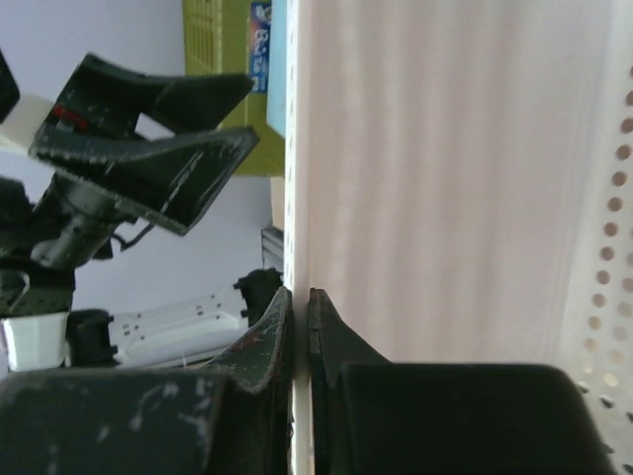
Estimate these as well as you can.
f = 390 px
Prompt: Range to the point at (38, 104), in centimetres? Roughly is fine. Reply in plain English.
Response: Close to 25 cm.

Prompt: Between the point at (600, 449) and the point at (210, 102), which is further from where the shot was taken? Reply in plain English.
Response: The point at (210, 102).

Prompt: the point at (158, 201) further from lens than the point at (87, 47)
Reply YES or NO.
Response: NO

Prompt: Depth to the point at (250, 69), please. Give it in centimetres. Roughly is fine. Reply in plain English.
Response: The point at (250, 69) sits about 57 cm away.

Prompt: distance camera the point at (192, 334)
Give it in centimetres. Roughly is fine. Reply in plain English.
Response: That's 58 cm.

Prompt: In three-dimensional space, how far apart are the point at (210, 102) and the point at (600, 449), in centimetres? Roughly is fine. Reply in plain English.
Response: I get 32 cm.

